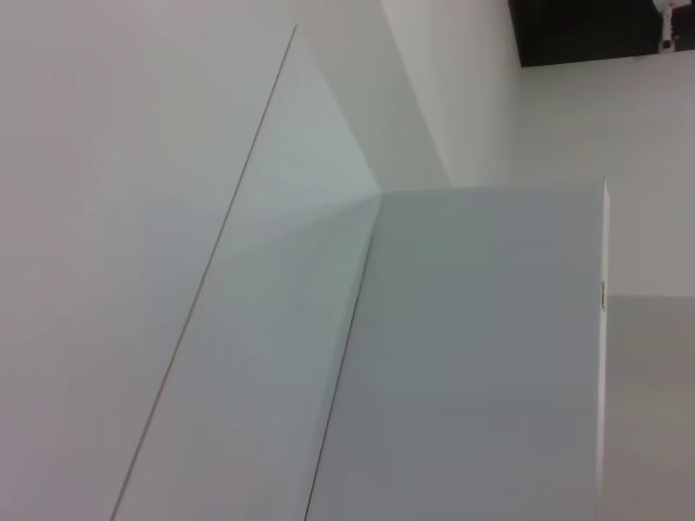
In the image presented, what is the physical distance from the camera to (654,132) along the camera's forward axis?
221.1 centimetres

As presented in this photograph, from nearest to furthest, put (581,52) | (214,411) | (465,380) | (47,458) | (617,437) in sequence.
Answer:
(47,458), (214,411), (465,380), (617,437), (581,52)

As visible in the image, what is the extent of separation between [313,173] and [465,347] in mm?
333

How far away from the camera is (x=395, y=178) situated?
1.233 meters

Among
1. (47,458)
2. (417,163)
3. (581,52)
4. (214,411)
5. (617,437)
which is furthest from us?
(581,52)

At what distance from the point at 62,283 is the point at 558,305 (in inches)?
27.07

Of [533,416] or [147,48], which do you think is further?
[533,416]

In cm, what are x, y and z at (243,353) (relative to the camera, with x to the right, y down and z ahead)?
(-11.1, 10.3, 75.9)

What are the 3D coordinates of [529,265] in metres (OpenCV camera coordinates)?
(0.287, 0.002, 1.009)

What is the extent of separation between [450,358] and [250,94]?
18.35 inches

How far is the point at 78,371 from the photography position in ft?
1.795

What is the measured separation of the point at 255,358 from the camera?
78.3 centimetres

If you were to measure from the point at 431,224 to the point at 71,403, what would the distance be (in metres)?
0.693

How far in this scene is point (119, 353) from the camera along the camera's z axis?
58.6 centimetres

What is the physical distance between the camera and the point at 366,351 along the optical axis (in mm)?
996

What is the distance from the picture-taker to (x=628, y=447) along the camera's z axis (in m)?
1.840

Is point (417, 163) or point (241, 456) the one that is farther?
point (417, 163)

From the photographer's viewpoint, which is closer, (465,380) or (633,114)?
(465,380)

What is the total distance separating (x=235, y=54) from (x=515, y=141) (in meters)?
1.755

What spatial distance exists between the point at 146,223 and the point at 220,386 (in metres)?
0.212

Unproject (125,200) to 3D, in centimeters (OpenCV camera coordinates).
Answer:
(-18.8, -5.6, 58.3)

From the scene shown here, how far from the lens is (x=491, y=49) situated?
6.315 ft

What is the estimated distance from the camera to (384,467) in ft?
2.940
